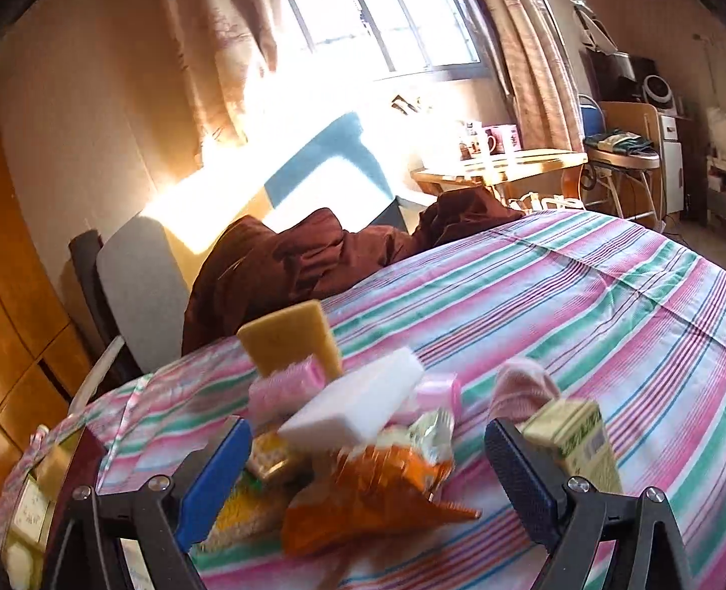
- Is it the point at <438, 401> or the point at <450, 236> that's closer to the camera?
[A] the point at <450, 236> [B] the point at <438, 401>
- [B]
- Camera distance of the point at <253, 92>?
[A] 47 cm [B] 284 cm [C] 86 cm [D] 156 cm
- [C]
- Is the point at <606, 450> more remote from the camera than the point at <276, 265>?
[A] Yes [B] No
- [B]
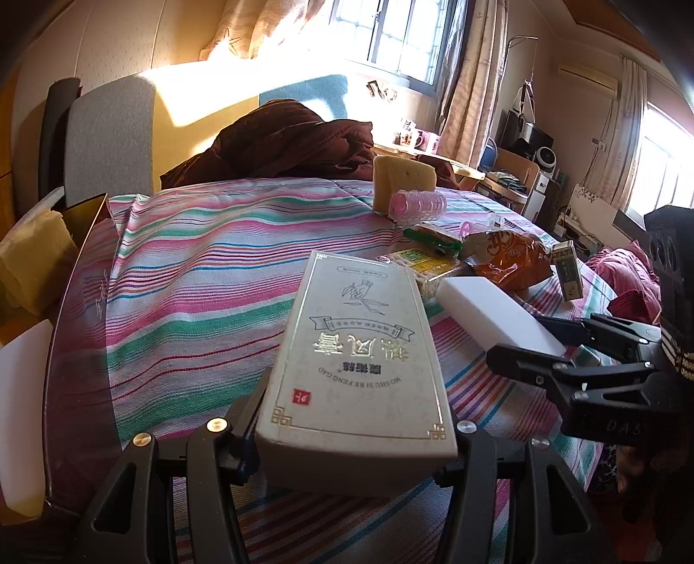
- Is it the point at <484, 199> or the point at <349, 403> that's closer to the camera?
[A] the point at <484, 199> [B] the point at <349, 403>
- [B]
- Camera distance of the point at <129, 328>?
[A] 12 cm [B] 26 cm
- [A]
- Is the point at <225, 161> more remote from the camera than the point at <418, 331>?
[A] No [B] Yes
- [B]
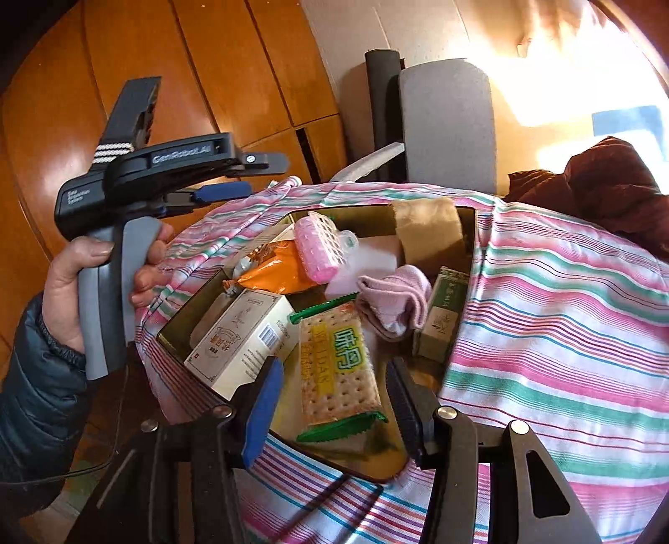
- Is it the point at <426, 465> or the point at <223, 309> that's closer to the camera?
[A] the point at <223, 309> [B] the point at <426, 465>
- [B]
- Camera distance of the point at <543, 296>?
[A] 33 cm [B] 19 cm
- [B]
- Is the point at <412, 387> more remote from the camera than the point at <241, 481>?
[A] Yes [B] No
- [B]
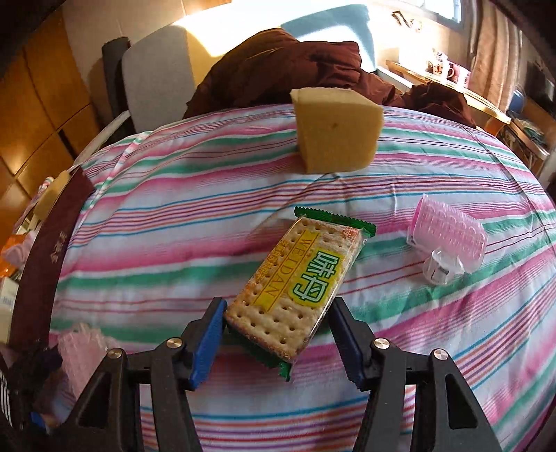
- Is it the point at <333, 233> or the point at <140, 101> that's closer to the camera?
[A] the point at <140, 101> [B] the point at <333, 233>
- [B]
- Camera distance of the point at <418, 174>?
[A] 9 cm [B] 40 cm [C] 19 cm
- [C]
